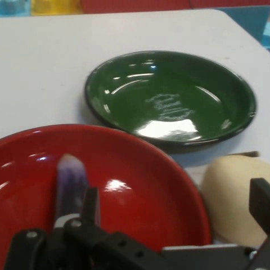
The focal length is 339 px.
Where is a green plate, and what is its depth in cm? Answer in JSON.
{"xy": [115, 73], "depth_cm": 50.3}
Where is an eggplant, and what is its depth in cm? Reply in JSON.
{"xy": [69, 179], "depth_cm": 32.1}
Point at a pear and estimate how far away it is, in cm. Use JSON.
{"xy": [236, 191], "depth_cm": 28.0}
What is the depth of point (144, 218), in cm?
32.5
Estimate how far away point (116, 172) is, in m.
0.366
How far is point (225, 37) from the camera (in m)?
0.659
